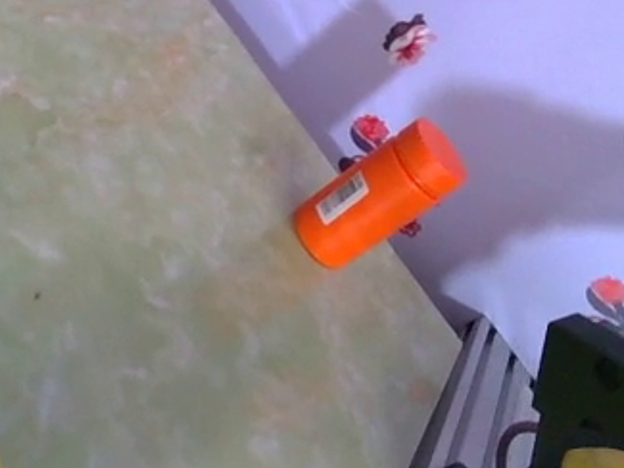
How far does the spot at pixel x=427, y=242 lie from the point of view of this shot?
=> It's roughly 0.70 meters from the lens.
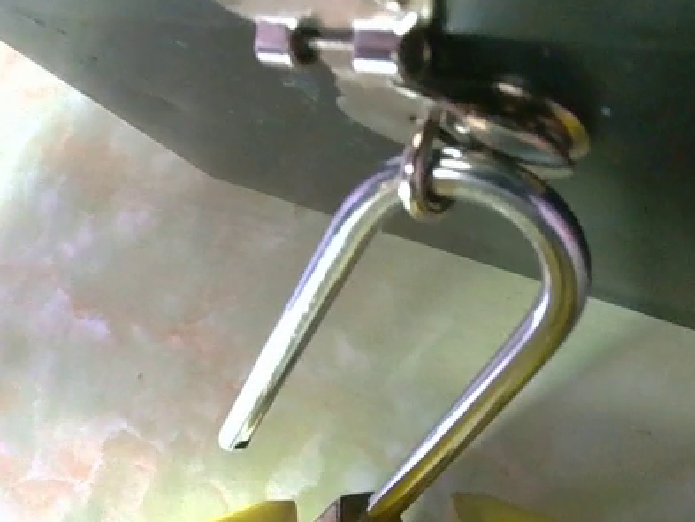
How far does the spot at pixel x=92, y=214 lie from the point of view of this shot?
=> It's roughly 0.20 meters from the lens.
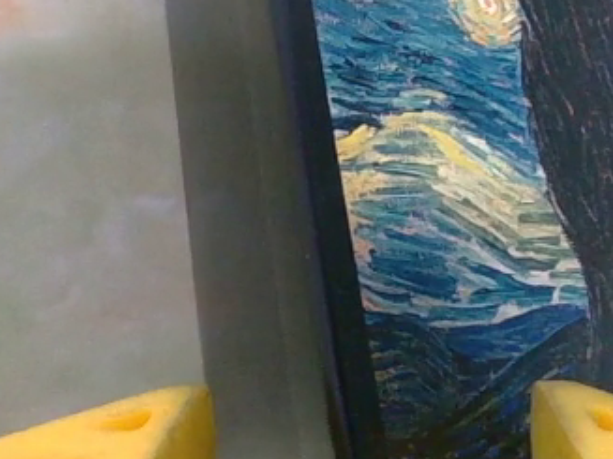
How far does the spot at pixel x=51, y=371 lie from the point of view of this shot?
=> It's roughly 0.16 meters from the lens.
